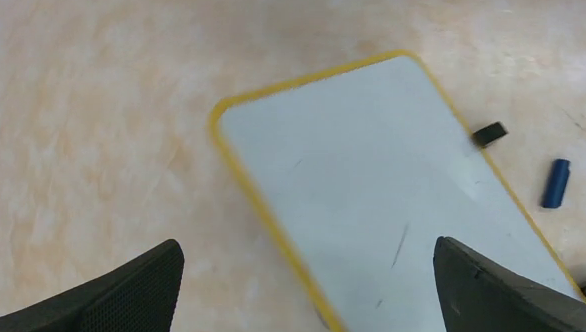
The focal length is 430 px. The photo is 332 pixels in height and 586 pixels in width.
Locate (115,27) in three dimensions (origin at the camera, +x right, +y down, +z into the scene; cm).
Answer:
(-18.0, -14.0, 45.3)

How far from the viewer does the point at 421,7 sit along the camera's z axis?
0.383 m

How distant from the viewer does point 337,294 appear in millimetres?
211

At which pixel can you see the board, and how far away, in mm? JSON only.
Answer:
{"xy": [397, 193], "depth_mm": 263}

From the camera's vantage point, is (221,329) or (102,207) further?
(102,207)

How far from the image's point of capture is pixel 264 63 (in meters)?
0.414

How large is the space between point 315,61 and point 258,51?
5.6cm

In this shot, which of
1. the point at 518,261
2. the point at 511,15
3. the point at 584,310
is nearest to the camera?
the point at 584,310

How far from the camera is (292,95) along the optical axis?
264 millimetres

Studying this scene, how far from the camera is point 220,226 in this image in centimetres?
41.7

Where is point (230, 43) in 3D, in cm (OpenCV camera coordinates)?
(-5.9, -11.7, 42.3)

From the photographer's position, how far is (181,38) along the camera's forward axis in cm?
43.6

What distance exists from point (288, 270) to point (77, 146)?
0.256 meters

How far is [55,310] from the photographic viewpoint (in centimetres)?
8.2

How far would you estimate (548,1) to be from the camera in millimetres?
360

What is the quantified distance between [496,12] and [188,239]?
0.347 meters

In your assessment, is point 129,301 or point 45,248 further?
point 45,248

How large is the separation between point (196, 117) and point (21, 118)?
204 mm
